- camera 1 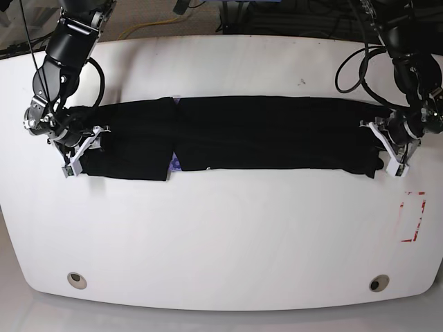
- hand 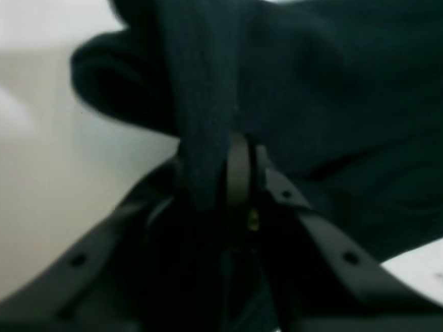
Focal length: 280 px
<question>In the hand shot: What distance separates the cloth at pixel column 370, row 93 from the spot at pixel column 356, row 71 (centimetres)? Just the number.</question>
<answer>1.6</answer>
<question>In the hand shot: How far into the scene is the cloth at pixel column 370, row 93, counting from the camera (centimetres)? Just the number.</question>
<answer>14.9</answer>
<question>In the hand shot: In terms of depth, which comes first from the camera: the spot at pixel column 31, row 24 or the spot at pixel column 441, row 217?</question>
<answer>spot at pixel column 31, row 24</answer>
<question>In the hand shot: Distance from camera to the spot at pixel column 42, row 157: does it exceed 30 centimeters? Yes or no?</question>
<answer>no</answer>
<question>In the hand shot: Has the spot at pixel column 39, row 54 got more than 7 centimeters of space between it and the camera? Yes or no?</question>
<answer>yes</answer>
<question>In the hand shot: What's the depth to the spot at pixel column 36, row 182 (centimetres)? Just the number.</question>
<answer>14.7</answer>
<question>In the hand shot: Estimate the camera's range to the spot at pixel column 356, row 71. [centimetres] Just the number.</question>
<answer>14.2</answer>
